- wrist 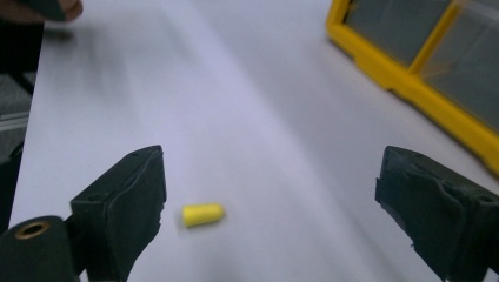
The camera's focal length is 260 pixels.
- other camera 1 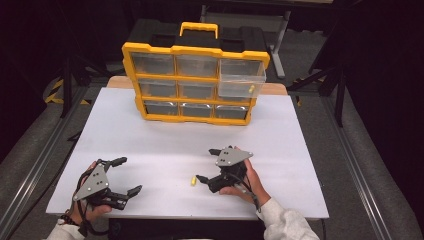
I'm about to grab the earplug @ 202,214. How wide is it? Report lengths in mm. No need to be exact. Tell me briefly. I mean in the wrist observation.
12 millimetres
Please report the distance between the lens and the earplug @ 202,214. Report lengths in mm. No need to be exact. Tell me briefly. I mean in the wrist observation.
Depth: 151 millimetres.
